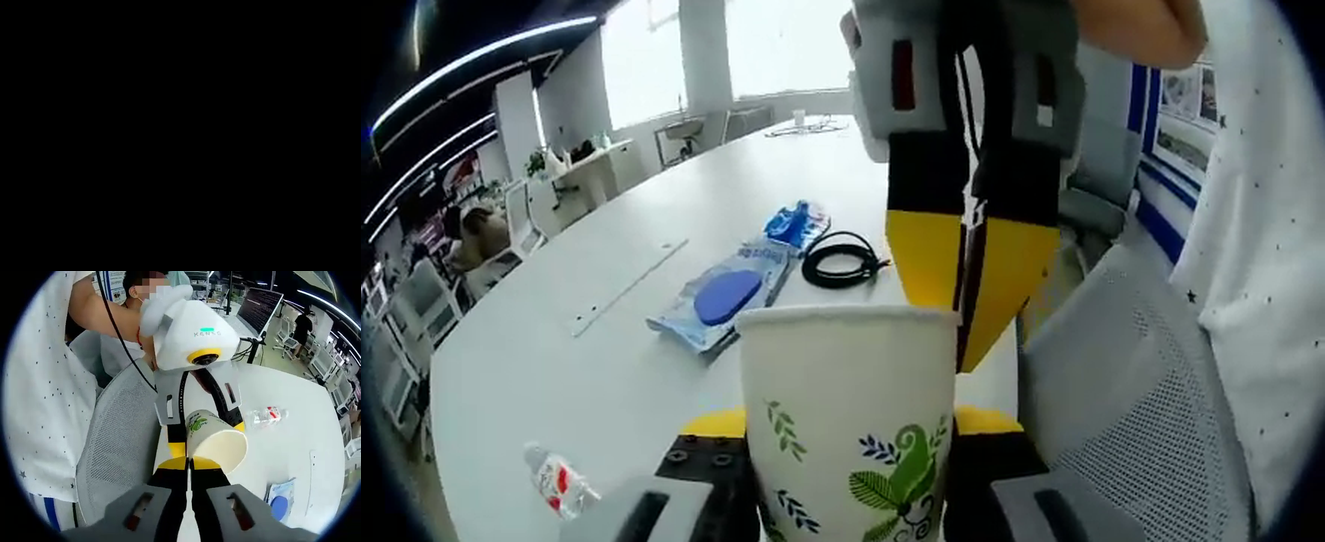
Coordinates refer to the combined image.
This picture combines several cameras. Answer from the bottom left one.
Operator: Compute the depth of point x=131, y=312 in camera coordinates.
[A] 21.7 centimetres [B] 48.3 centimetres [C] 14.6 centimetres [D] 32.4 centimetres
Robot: C
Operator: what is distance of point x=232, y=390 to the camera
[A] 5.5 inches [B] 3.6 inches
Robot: A
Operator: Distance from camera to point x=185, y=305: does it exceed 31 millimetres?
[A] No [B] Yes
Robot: B
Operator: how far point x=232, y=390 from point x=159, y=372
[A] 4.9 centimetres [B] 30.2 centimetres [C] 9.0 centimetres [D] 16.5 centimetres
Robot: C
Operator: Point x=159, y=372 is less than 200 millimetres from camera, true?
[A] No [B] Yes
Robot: B
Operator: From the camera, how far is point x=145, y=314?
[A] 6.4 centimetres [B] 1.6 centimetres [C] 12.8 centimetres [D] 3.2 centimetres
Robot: A
